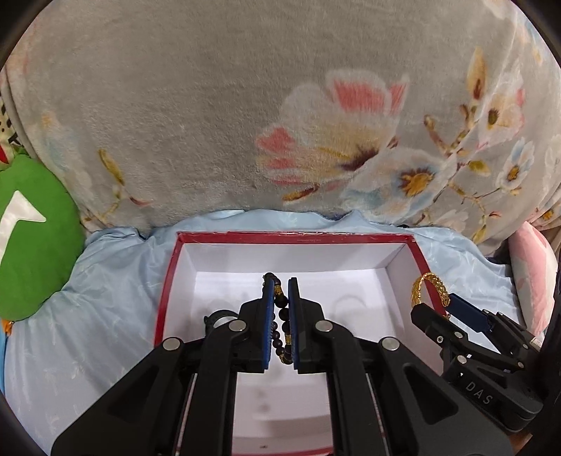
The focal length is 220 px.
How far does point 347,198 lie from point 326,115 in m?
0.16

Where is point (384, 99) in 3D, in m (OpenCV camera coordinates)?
(0.119, -0.147, 0.194)

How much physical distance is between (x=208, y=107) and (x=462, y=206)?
517 millimetres

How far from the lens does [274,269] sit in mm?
310

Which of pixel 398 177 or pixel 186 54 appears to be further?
pixel 398 177

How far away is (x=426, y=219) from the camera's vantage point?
0.41m

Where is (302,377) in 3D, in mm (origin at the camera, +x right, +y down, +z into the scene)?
(27, 187, 221)

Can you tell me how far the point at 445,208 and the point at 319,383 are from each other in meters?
0.42

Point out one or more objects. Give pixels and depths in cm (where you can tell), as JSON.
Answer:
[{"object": "grey floral blanket", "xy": [280, 122], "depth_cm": 22.3}, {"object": "pink pillow", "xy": [533, 274]}, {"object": "green round cushion", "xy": [32, 238]}, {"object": "open gold bangle", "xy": [430, 285]}, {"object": "red box", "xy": [350, 239], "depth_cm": 27.3}, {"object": "black bead bracelet", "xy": [280, 315]}]

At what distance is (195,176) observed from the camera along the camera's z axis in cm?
27.8

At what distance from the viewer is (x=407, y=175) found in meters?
0.29

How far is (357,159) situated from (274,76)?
157mm

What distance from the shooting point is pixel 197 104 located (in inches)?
7.64

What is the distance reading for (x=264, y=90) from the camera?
189 mm

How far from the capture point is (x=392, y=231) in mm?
371

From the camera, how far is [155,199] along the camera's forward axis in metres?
0.30

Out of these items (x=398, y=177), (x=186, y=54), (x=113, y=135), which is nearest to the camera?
(x=186, y=54)

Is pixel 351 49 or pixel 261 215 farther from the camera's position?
pixel 261 215
